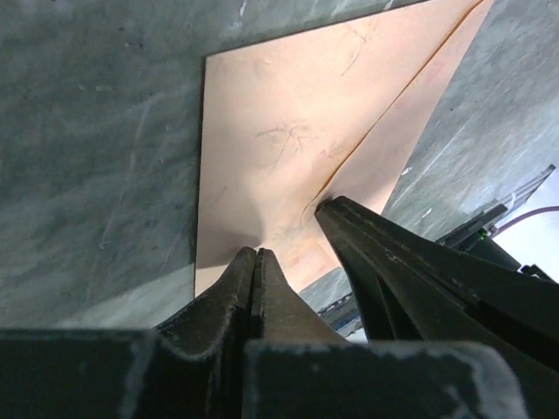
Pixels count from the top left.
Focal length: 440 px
1. Along the viewing direction, how far away is the point at (107, 161), in mm?
It's roughly 89 millimetres from the lens.
2. the depth at the point at (322, 26), in mm?
Maybe 102 millimetres.
3. Measure the point at (412, 58) to the point at (322, 26), straight line. I need it in mm.
I'd say 49 millimetres.
4. Which is further into the scene, the point at (95, 302) or the point at (88, 120)?
The point at (95, 302) lies farther out.
